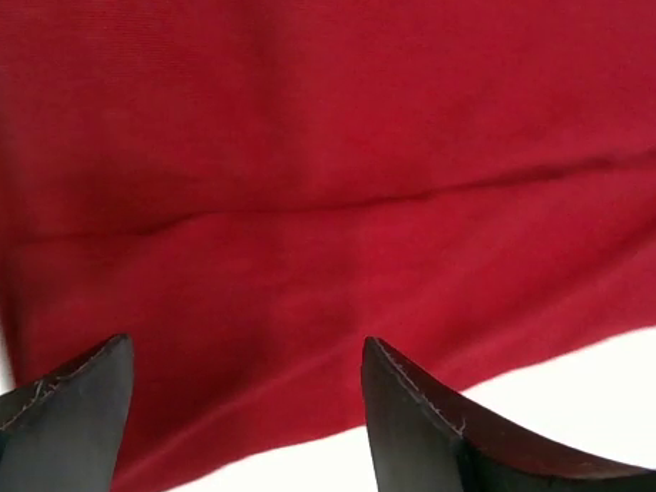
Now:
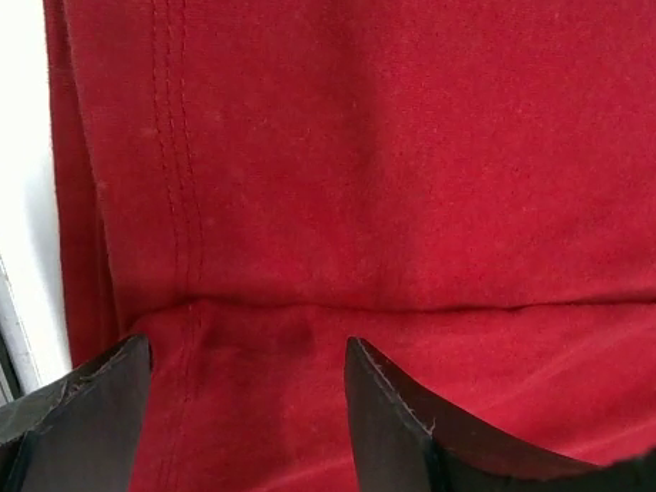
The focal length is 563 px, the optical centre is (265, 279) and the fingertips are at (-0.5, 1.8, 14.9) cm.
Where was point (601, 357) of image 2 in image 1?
[508, 241]
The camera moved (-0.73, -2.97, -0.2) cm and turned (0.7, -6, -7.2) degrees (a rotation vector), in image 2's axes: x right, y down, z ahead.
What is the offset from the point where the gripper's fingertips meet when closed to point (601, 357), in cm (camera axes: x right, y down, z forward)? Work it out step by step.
Same point in image 1: (508, 241)
Lens distortion: small
Without the rotation = (508, 241) rotated by (-0.7, 6, 7.2) degrees = (584, 282)
Parallax in y = 282 - 357 = -75 px
Pixels from centre = 282 - 279 = 3 px
Depth = (focal length * move down - pixels from centre * move ahead) / parallax = (563 * (-2.97) - 3 * (-0.2)) / (-75) = (-1672.11 - (-0.6)) / (-75) = -1671.51 / (-75) = 22.3 cm
Right of the camera ≈ 13.5 cm
Down from the camera ≈ 3.1 cm
Offset = (right, down, depth) - fingertips = (13.5, 3.1, 22.3) - (-0.5, 1.8, 14.9) = (14.0, 1.3, 7.4) cm
Would the fingertips close on that exact spot? no
